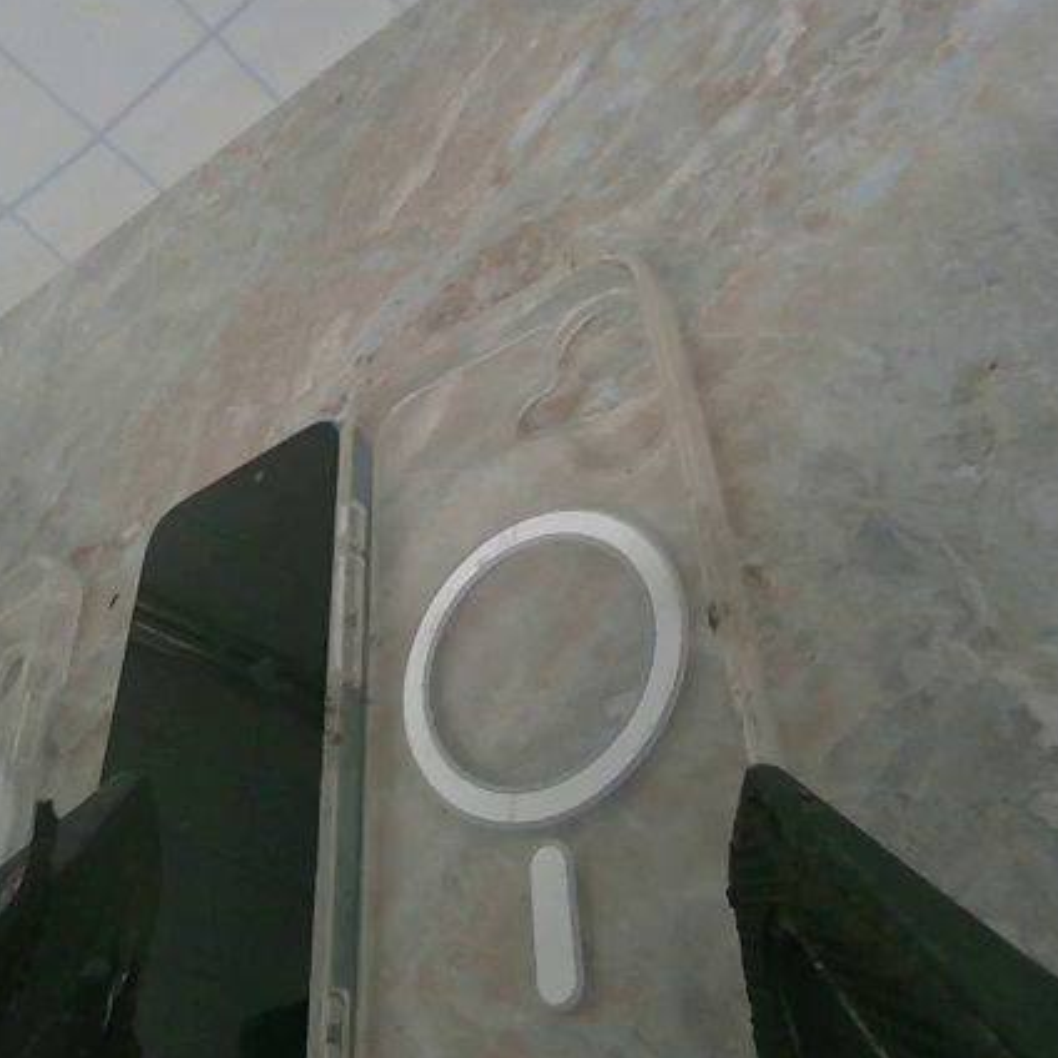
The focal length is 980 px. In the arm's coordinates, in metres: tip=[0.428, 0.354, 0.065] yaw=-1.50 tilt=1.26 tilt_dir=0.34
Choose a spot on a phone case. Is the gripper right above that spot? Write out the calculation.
Phone case: at (550, 620)
Where the gripper would land: (706, 944)
Gap right in the picture: about -0.019 m
Gap up in the picture: about 0.056 m
Picture right, in the arm's axes = (cos(yaw), sin(yaw)) = (cos(-1.50), sin(-1.50)) = (0.071, -0.997)
Picture up, in the arm's axes = (-sin(yaw), cos(yaw)) = (0.997, 0.071)
Move = gap right * picture right + gap up * picture up = -0.019 * (0.071, -0.997) + 0.056 * (0.997, 0.071) = (0.054, 0.023) m
Target = tip + move = (0.428, 0.354) + (0.054, 0.023) = (0.482, 0.377) m
Distance to move = sqrt(0.054^2 + 0.023^2) = 0.059 m
Lined up (within 0.02 m)? 0.059 >= 0.02, so no
